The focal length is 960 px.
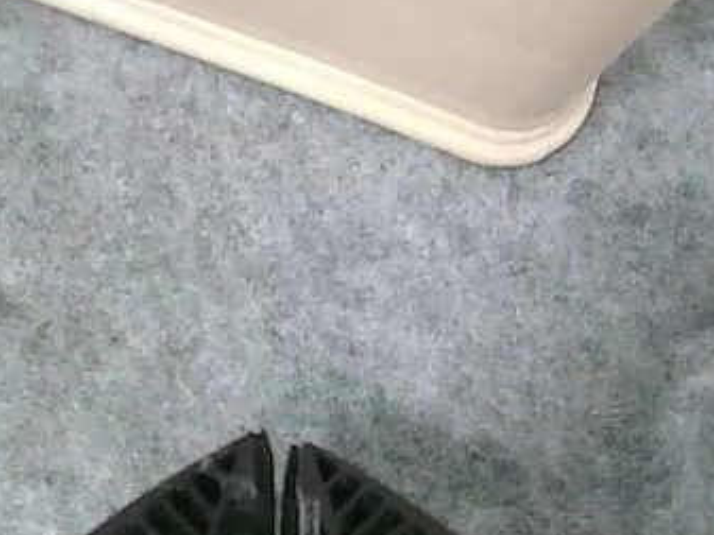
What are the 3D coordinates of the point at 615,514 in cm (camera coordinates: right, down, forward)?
(4.3, 4.1, 15.9)

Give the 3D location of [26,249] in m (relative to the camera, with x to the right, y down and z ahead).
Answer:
(-0.054, -0.003, 0.156)

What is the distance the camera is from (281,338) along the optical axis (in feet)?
0.521

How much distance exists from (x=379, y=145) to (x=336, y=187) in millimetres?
12

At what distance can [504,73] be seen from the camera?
15.3cm

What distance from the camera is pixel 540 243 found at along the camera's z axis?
17.2 cm

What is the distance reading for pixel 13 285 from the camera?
0.154 m

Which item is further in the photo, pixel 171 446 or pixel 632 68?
pixel 632 68

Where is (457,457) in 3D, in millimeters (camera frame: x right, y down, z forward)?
(17, 32, 158)

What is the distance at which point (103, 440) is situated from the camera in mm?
149

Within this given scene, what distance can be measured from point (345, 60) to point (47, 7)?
5.2 cm

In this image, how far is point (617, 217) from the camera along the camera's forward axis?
176 millimetres

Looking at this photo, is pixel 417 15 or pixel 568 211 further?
pixel 568 211

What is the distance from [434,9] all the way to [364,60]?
0.024 m

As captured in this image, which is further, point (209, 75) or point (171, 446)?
point (209, 75)

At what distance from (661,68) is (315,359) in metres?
0.088

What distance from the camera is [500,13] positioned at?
138mm

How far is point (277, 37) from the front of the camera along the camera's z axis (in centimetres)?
16.6

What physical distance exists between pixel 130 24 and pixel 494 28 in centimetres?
6.5

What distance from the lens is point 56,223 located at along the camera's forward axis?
15.8cm
